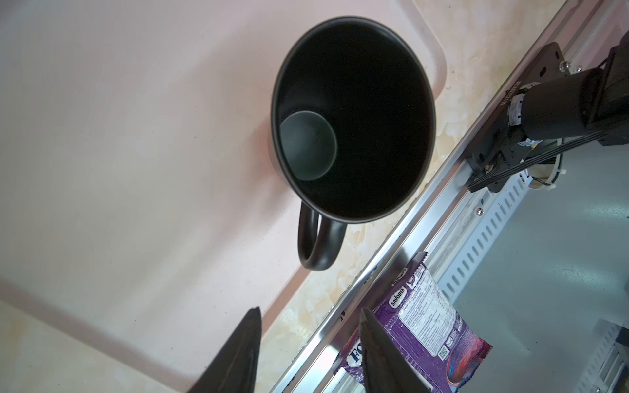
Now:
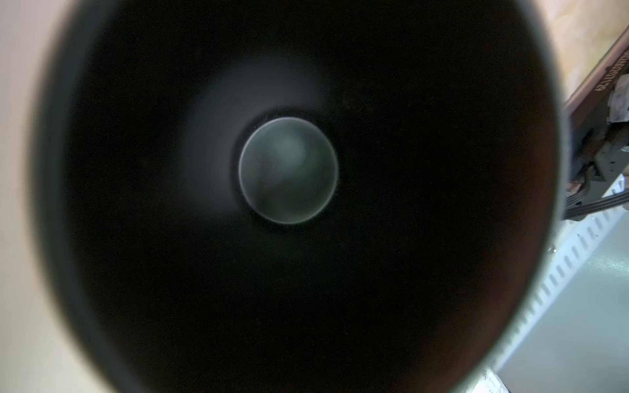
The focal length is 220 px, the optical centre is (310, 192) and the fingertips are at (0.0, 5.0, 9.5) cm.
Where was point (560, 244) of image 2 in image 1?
[486, 209]
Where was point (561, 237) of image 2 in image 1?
[486, 204]
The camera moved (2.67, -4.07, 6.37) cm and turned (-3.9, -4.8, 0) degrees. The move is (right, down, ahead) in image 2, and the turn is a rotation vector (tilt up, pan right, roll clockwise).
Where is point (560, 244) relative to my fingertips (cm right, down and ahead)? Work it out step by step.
Match in image 1: (486, 209)
Lens distortion: small
With the camera's turn undone = (486, 209) rotated by (3.9, 4.8, 0) degrees = (518, 195)
Shift in y = 195 - 244 = -49 px
Pixels from centre = 195 - 192 = 3 px
Depth = (focal length * move down - pixels from centre * move ahead) / shift = (220 * (-4.07) - 3 * 6.37) / (-49) = (-895.4 - 19.11) / (-49) = -914.51 / (-49) = 18.7 cm
Right of the camera: about 21.3 cm
Down from the camera: about 4.1 cm
From the fingertips = (right, down, depth) - fingertips = (21.3, 4.1, 18.7) - (0.0, 5.0, 9.5) = (21.3, -0.9, 9.2) cm
Between the fingers? no
